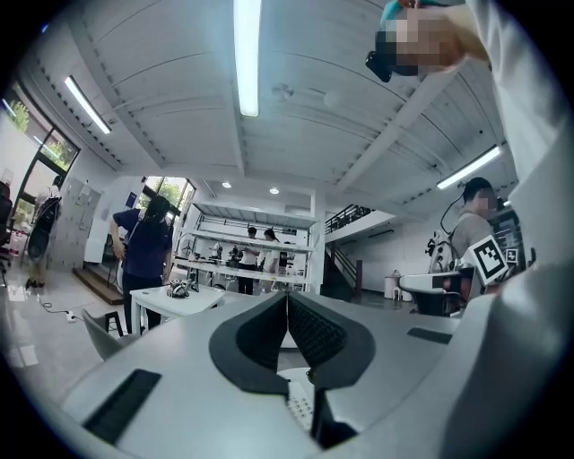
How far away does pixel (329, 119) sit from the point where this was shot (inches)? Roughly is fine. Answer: 55 inches
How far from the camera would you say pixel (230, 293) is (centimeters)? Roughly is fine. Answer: 183 centimeters
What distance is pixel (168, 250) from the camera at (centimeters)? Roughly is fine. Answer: 112 centimeters
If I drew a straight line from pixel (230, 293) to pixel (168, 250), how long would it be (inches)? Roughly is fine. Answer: 44 inches
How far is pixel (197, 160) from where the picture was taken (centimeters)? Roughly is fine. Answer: 227 centimeters
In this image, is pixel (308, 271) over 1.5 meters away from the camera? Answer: Yes
